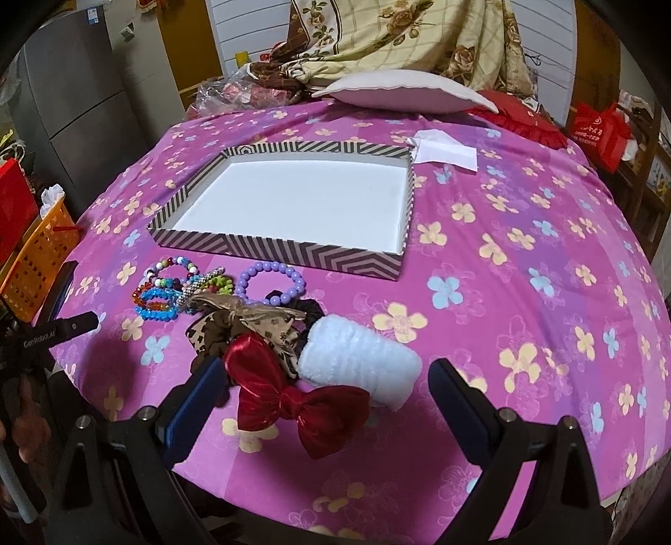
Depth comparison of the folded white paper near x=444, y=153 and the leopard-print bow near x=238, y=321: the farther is the folded white paper.
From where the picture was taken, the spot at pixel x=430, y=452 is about 0.148 metres away.
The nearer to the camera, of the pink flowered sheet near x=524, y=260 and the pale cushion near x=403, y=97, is the pink flowered sheet.
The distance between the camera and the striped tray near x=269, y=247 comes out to 0.246 metres.
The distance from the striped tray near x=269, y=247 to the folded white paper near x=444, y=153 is 0.332 metres.
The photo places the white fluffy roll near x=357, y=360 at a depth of 0.156 metres.
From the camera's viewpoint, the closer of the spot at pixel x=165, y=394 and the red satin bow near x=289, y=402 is the red satin bow near x=289, y=402.
